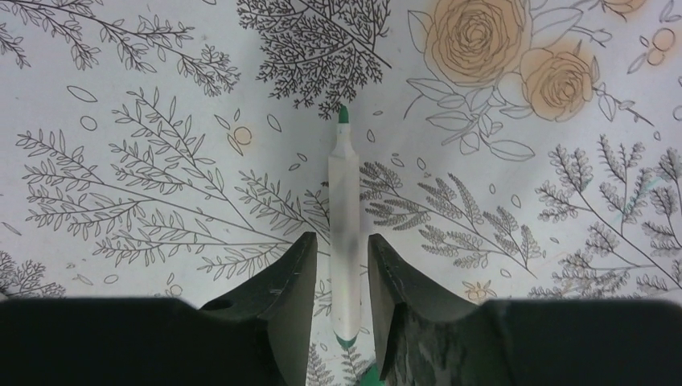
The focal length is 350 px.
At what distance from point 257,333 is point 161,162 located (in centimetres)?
11.9

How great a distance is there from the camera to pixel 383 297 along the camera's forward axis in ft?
0.307

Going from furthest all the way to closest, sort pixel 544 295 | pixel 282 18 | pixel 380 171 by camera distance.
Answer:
pixel 544 295 > pixel 380 171 > pixel 282 18

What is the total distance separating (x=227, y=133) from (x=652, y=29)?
6.82 inches

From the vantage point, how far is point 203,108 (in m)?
0.139

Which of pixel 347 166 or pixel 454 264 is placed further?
pixel 454 264

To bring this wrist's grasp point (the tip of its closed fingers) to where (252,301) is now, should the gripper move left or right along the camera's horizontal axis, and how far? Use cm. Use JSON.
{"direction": "left", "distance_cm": 1.9}

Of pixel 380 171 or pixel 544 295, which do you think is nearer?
pixel 380 171

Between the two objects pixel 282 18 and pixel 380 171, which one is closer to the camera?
pixel 282 18

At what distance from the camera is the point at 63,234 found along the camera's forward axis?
6.11 inches

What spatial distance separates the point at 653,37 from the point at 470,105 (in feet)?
0.245

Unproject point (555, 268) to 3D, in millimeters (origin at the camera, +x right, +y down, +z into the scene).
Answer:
(103, 35, 168)

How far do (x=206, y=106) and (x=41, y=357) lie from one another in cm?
12.2

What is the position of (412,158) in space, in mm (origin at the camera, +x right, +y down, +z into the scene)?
(29, -17, 148)

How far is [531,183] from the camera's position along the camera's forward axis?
154 mm

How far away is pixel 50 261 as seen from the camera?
15.9cm

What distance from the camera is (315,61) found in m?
0.135

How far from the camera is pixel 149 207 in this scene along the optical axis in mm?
152

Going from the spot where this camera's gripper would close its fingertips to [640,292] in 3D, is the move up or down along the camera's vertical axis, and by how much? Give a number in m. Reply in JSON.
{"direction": "down", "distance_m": 0.030}

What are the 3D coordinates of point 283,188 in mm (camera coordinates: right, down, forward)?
(-26, -4, 151)

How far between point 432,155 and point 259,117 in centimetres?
7.4

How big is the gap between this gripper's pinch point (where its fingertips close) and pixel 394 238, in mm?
26

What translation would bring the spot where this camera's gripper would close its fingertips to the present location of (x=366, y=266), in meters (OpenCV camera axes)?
(0.011, 0.015, 0.016)

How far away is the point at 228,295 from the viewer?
79 mm

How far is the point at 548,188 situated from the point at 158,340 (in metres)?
0.165

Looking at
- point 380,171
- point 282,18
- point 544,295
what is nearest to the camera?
point 282,18

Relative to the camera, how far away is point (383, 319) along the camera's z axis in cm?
9.4
